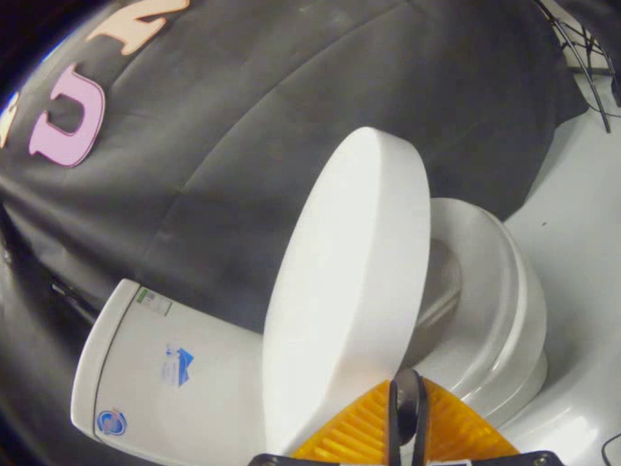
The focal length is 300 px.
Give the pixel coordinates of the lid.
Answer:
(349, 289)

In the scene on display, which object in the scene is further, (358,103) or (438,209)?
(358,103)

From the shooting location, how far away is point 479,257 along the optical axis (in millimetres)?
247

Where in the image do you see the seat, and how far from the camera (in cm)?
[494, 297], 21.3 cm

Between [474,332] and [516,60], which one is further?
[516,60]

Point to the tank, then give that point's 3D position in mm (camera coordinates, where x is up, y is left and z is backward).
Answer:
[172, 370], at (-224, 239, -388)

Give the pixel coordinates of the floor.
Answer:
(616, 297)

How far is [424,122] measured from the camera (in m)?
0.585

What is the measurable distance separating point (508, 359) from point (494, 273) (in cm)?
9.0

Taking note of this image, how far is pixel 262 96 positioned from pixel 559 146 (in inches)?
35.16

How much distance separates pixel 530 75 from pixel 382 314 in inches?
32.06

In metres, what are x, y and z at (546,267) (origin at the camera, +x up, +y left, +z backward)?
(-0.081, -0.561, -0.550)

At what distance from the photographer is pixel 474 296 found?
234mm

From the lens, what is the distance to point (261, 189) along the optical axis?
68.3 centimetres

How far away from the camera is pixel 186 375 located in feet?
1.298

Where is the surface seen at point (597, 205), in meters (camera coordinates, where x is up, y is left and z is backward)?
(0.117, -0.701, -0.490)

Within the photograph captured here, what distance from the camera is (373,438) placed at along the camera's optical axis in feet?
0.256

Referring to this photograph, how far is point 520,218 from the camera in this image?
2.278 ft

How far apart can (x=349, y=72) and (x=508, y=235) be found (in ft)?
1.672

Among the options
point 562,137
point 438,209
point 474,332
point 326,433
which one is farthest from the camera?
point 562,137

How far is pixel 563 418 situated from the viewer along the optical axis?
0.304m
